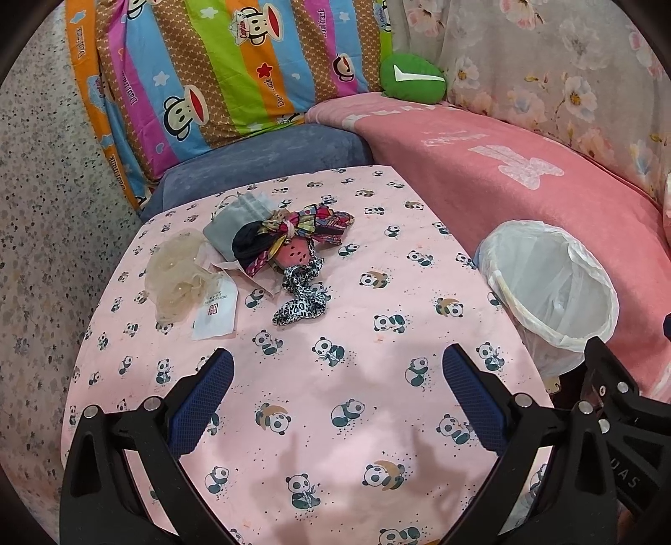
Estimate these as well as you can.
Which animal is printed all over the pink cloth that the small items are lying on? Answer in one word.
Panda
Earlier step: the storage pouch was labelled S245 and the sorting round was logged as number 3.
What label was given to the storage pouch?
The storage pouch was labelled S245.
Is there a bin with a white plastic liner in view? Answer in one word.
Yes
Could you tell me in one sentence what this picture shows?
A two-fingered gripper is held over a pink patterned surface with a small pile of fabric accessories on it, with a lined bin and colourful bedding nearby.
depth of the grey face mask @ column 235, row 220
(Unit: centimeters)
Roughly 34.6 cm
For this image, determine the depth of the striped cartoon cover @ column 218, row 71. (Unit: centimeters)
Roughly 68.3 cm
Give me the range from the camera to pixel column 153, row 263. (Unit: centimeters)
Roughly 31.3 cm
